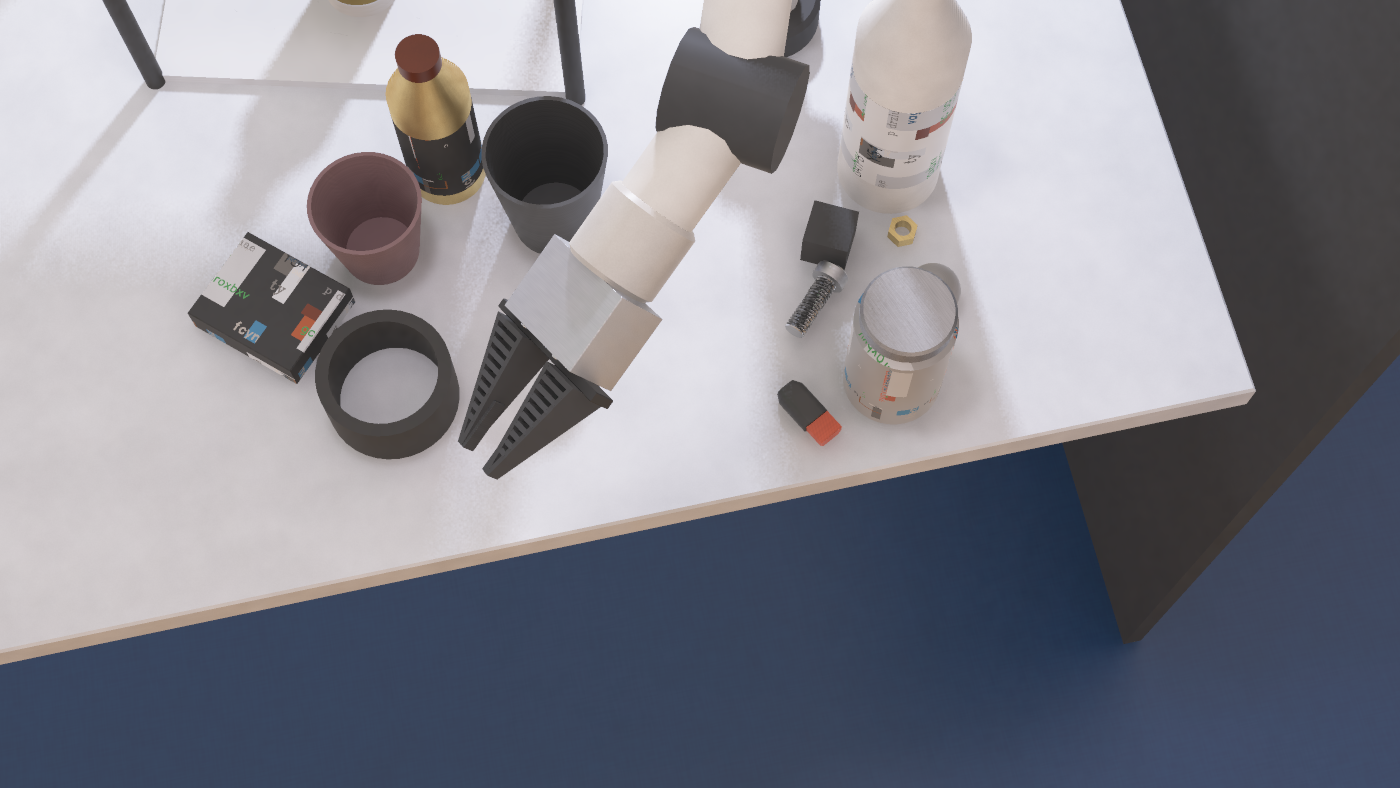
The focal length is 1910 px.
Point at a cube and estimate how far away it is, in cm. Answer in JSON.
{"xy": [829, 234], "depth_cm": 137.3}
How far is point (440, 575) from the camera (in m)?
2.129
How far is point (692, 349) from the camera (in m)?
1.377
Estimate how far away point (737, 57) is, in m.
0.995
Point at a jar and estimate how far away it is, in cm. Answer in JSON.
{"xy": [900, 345], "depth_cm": 123.9}
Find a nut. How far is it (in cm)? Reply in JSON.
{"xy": [902, 223], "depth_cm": 140.7}
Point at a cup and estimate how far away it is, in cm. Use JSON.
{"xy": [368, 215], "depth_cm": 140.5}
